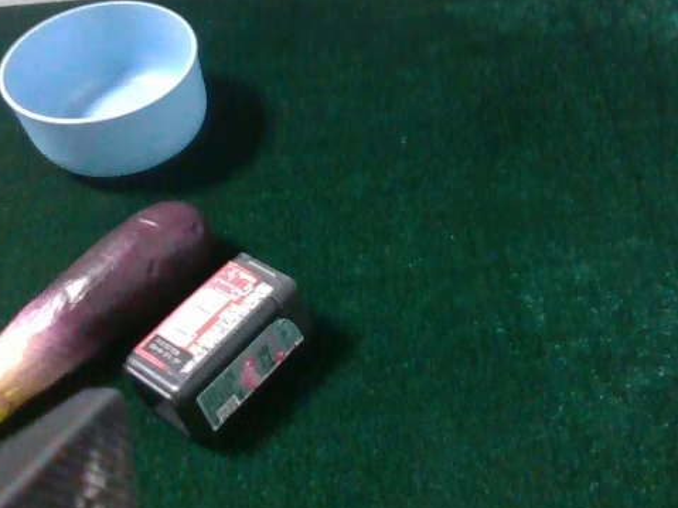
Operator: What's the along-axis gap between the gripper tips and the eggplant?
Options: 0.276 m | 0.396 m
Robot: 0.276 m
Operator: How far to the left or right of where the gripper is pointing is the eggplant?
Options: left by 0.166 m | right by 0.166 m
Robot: left by 0.166 m
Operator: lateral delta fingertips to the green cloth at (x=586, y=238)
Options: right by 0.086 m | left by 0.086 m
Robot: right by 0.086 m
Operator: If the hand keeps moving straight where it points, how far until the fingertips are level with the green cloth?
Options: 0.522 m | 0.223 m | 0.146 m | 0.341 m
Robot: 0.341 m
